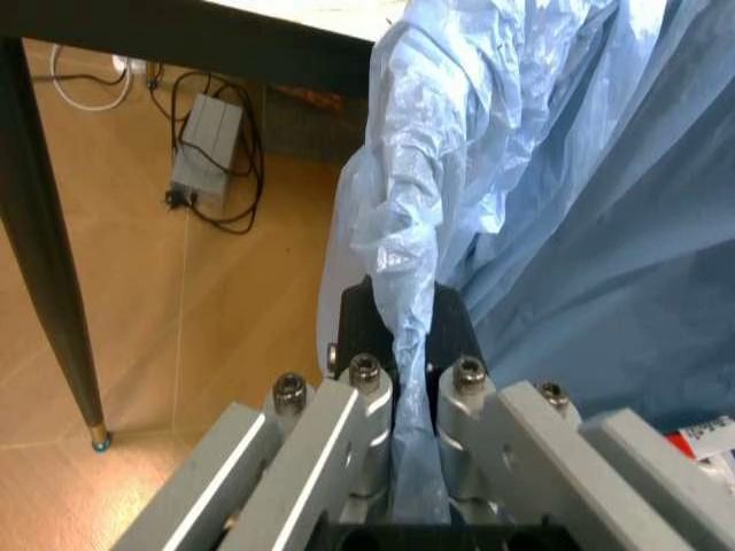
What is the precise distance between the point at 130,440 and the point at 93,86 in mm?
749

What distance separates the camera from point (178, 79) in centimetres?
111.3

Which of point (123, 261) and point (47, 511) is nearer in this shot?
point (47, 511)

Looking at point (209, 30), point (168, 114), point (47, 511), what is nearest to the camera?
point (209, 30)

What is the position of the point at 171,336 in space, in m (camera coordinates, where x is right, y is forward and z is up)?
(-0.446, 0.849, -0.097)

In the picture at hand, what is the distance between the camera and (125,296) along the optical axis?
850mm

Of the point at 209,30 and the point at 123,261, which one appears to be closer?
the point at 209,30

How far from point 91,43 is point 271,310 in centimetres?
76.8

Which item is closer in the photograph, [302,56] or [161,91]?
[302,56]

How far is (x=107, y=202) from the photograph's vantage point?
0.915 metres

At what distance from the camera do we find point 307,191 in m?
1.119

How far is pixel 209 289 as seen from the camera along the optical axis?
91.7cm

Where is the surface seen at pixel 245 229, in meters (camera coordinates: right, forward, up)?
(-0.329, 1.008, 0.103)

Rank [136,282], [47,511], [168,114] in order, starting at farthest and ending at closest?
[168,114]
[136,282]
[47,511]

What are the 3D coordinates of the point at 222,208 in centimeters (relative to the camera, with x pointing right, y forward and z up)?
(-39.2, 101.0, 14.6)

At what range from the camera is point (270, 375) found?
879mm

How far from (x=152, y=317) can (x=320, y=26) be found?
818 mm

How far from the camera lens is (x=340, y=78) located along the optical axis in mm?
227

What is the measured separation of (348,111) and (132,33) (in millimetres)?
948

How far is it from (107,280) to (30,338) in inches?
6.24

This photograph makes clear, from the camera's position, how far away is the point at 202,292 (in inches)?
35.82

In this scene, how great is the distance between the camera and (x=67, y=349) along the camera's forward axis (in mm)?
502

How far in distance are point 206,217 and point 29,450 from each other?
0.510 meters
